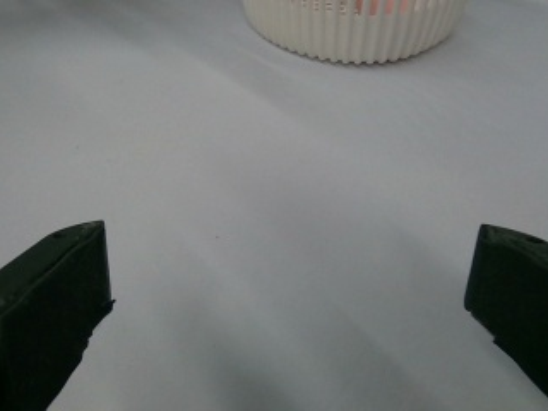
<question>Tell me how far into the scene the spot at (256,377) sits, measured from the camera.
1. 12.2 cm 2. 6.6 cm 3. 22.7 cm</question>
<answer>1. 12.2 cm</answer>
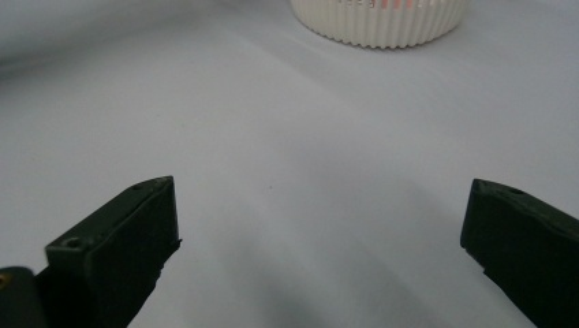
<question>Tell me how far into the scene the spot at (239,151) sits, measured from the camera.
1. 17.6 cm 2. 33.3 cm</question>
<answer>1. 17.6 cm</answer>
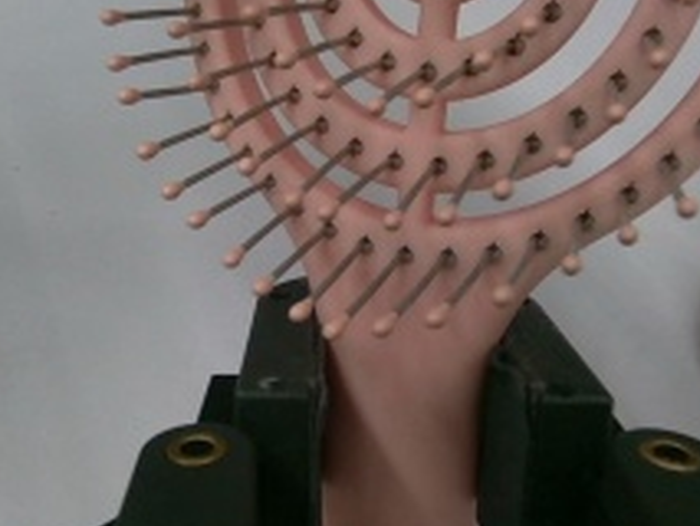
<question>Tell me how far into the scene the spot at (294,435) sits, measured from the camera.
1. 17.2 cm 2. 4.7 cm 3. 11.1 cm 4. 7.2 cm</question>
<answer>4. 7.2 cm</answer>
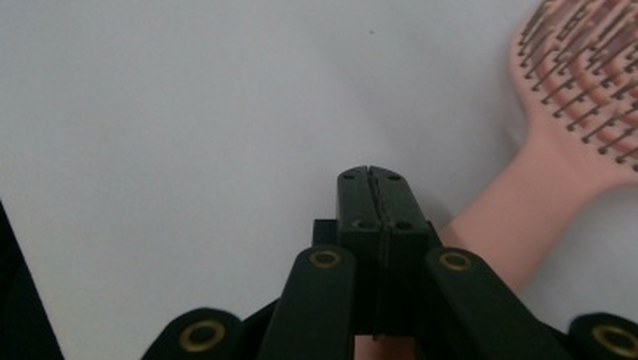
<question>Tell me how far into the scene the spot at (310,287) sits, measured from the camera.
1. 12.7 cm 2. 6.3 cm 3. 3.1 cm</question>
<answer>2. 6.3 cm</answer>
